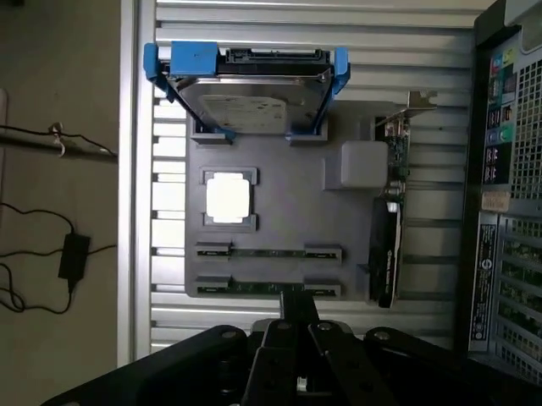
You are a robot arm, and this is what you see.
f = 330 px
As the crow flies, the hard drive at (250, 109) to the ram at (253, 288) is 0.185 metres.
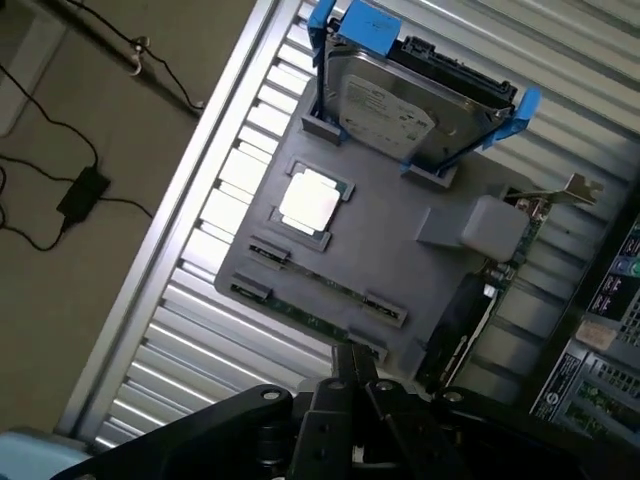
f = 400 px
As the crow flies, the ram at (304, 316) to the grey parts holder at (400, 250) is 0.101 metres.
